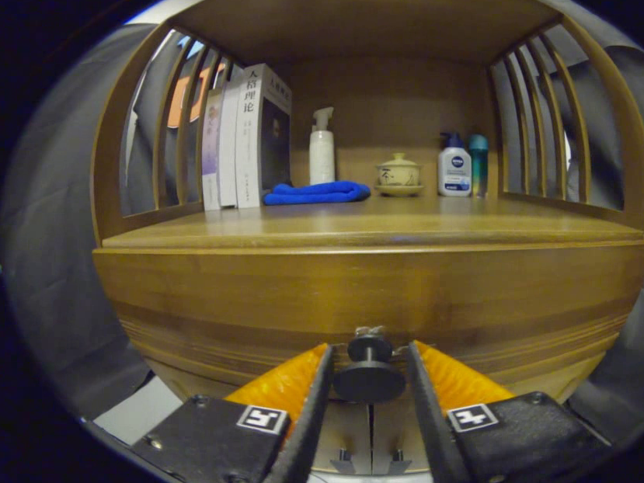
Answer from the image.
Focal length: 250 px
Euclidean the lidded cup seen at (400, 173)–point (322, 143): 15.2 centimetres
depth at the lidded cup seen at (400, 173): 36.9 centimetres
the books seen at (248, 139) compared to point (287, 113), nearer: the books seen at (248, 139)
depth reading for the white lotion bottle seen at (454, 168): 38.1 centimetres
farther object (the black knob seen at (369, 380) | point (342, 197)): point (342, 197)
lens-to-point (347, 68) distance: 39.8 centimetres
